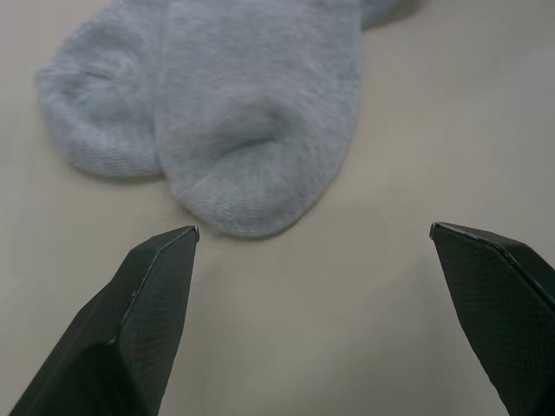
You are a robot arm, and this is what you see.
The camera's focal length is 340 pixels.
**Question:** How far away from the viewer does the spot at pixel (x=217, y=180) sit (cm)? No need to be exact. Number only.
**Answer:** 12

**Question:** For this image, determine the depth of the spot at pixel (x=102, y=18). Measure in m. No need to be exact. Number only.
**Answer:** 0.15

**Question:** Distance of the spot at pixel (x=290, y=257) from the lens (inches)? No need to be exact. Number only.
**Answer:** 5

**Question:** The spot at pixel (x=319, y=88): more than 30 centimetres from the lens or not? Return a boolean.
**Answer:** false

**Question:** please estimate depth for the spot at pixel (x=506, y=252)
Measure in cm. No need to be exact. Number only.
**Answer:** 7

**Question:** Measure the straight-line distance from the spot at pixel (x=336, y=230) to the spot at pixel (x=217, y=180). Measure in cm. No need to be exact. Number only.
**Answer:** 5

